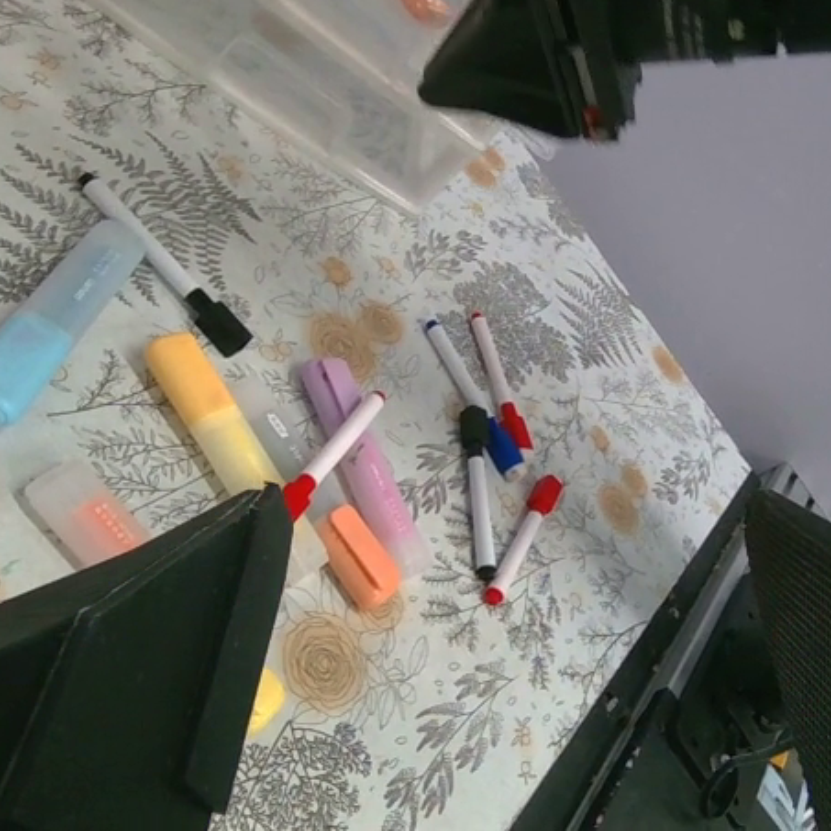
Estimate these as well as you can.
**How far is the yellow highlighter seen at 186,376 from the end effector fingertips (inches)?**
That's about 9.0 inches.

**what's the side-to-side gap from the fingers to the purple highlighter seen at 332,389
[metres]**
For the purple highlighter seen at 332,389: 0.091 metres to the left.

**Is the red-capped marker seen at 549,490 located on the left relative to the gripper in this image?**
No.

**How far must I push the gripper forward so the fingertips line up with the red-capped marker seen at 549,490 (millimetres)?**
The red-capped marker seen at 549,490: 181 millimetres.

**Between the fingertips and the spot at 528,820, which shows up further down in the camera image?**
In the camera image, the spot at 528,820 appears further down.

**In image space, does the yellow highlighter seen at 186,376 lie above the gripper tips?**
Yes.

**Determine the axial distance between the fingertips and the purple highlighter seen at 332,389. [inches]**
Close to 6.7 inches.

